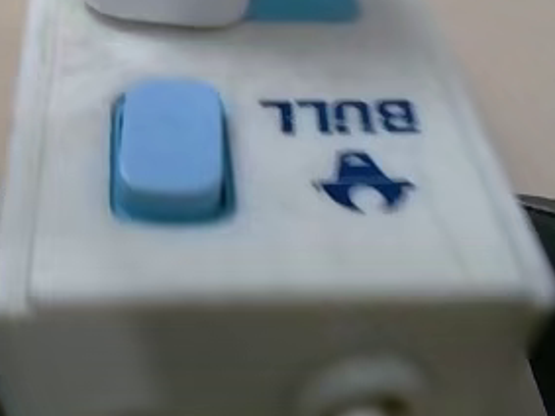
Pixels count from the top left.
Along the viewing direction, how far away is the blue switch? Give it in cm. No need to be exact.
8 centimeters
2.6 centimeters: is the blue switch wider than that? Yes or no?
No
